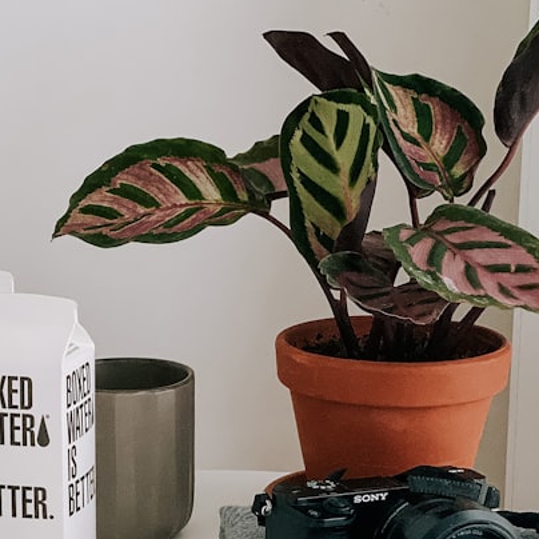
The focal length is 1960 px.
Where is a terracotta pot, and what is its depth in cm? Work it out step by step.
Location: (388, 403)
Edge pixels: (292, 400), (487, 408)
Apparent size = √((487 - 292)² + (408 - 400)²) = 195 px
Physical size ≈ 11.0 cm
Distance = focal length · physical size / apparent size = 1960 · 11.0 / 195 = 110.6 cm
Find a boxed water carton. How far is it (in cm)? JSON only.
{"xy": [27, 474], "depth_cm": 100.7}
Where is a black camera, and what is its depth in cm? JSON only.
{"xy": [399, 538], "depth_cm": 99.3}
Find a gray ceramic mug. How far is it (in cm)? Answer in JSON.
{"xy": [142, 451], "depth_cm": 113.0}
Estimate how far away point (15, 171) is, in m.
1.398
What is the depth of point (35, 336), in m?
1.000
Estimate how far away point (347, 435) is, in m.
1.124
